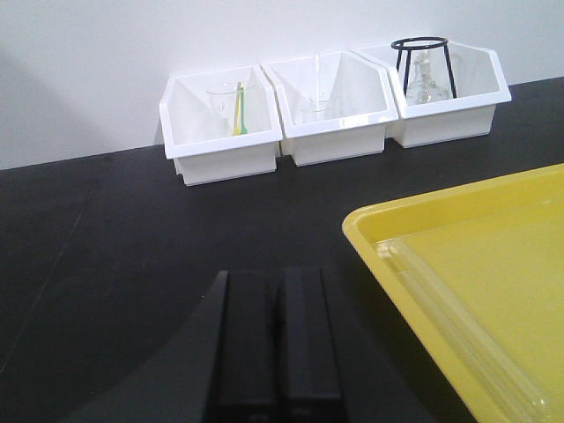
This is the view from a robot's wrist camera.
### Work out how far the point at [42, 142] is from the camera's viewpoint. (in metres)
0.759

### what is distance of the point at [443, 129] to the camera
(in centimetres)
62.2

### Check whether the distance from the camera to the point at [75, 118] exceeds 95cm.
no

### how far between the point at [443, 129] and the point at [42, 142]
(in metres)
0.658

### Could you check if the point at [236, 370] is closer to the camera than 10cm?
yes

